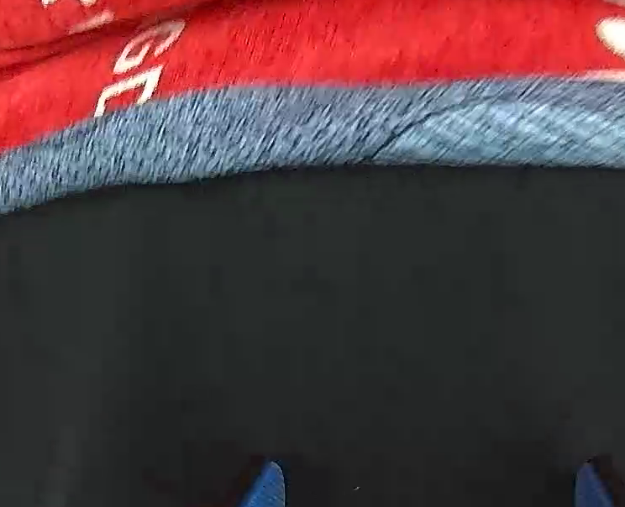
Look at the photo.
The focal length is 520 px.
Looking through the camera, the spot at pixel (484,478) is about 11 cm away.
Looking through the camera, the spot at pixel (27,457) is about 15 cm away.
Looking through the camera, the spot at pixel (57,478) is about 15 cm away.
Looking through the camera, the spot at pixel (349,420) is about 13 cm away.
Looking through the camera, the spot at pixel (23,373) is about 16 cm away.
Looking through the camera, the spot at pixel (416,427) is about 12 cm away.
